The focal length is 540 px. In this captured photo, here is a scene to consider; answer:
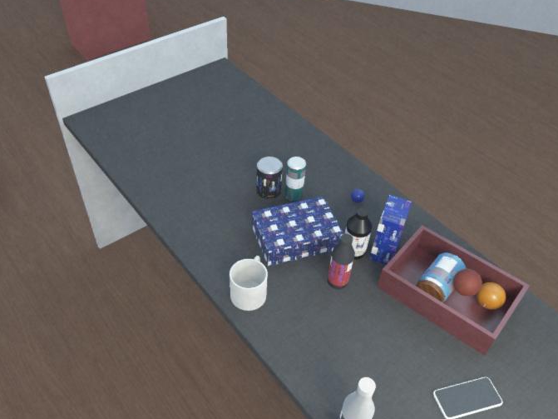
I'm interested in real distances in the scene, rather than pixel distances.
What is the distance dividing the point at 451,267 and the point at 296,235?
0.40 m

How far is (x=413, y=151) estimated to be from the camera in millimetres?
2891

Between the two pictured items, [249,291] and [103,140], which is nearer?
[249,291]

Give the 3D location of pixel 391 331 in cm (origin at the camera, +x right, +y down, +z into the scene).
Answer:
(27.3, 29.8, 132.1)

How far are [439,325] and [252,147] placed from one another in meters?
0.82

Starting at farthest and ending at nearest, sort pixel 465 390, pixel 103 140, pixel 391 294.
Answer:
pixel 103 140 > pixel 391 294 > pixel 465 390

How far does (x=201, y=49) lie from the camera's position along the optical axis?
6.741 feet

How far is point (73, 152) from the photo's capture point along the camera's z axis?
76.95 inches

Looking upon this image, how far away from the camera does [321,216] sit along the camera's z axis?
4.886ft

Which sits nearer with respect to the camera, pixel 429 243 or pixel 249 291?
pixel 249 291

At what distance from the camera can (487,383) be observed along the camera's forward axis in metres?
1.23

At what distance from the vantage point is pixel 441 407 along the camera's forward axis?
1186 millimetres

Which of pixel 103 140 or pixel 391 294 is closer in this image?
pixel 391 294

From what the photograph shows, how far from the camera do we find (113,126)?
5.982 feet

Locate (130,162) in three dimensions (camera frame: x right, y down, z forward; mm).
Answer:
(-468, -147, 1700)

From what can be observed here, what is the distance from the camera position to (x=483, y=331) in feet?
4.09

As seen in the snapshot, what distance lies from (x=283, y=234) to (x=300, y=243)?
0.06 meters

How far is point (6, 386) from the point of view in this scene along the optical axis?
6.180 ft

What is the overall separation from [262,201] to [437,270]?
0.54m

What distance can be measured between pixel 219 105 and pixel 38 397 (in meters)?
1.21

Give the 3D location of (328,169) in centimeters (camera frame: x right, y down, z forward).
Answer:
(15.7, -12.6, 172.0)

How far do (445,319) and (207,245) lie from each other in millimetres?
643

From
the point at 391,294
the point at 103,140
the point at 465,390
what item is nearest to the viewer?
the point at 465,390
